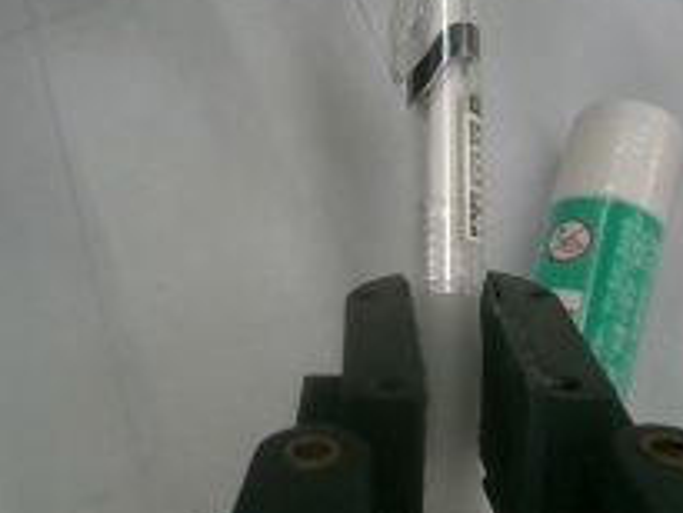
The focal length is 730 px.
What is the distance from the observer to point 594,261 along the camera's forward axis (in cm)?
14.3

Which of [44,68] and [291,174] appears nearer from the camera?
[291,174]

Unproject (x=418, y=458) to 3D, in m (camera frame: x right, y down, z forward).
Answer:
(0.008, 0.020, 0.070)

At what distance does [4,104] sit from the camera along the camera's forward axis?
0.215 meters

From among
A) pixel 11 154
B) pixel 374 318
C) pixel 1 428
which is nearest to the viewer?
pixel 374 318

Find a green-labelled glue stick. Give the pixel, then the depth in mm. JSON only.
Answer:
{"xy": [601, 248], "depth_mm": 143}

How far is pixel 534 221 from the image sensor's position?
17.6 cm

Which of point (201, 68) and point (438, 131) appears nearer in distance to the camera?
point (438, 131)

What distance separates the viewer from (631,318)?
0.141 metres

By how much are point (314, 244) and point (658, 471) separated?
0.415 ft

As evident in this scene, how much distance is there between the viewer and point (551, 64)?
193mm

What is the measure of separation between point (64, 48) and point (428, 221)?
16.7cm

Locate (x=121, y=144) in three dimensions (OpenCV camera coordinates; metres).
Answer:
(-0.060, -0.030, 0.203)

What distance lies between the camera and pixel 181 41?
214 millimetres

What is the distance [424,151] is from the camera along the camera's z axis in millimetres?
94

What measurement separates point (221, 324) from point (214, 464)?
0.110 ft

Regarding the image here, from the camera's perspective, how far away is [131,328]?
181 millimetres

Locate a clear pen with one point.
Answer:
[444,148]
